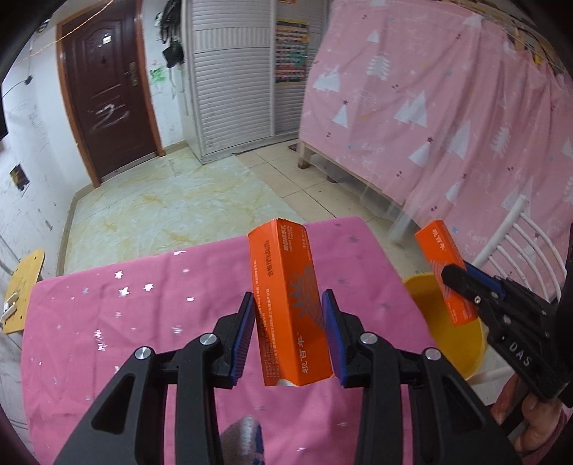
Does the spot at (384, 73) lie beyond 60 cm of the camera?
Answer: yes
The spot at (198, 320) is how far from the camera? I need it in centimeters.
Answer: around 19.8 cm
From the viewpoint of this shot, is the spot at (335, 100) under 60 cm away?
Answer: no
Is it the spot at (282, 199) or the spot at (354, 249) that's farther from the camera?
Answer: the spot at (282, 199)
In this picture, how far from the camera is the spot at (151, 140)? I need it in centimeters.
Answer: around 182.6 cm
Determine whether the spot at (360, 238) is positioned at a distance of less than 12 cm from the camera.
Answer: no
